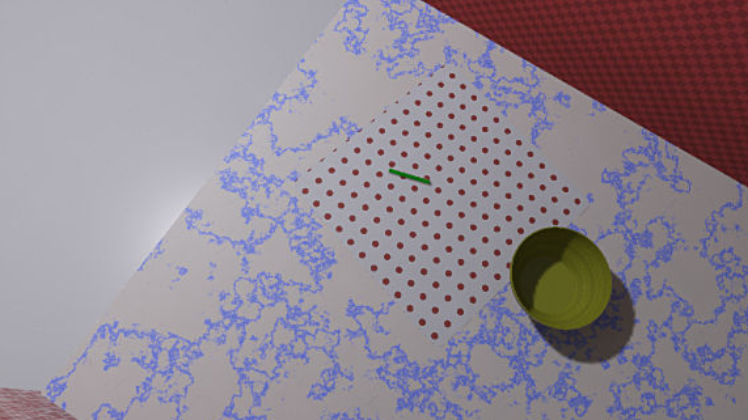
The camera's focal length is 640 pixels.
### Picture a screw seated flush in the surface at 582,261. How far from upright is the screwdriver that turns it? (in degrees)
59 degrees.

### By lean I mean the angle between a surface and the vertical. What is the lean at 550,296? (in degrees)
90 degrees.

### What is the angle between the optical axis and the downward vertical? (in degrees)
18 degrees.

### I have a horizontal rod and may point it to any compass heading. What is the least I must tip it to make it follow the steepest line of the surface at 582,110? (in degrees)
0 degrees.

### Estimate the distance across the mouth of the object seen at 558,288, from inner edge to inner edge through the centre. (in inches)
6.7 inches.

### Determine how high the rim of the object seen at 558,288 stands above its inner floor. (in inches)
2.8 inches.

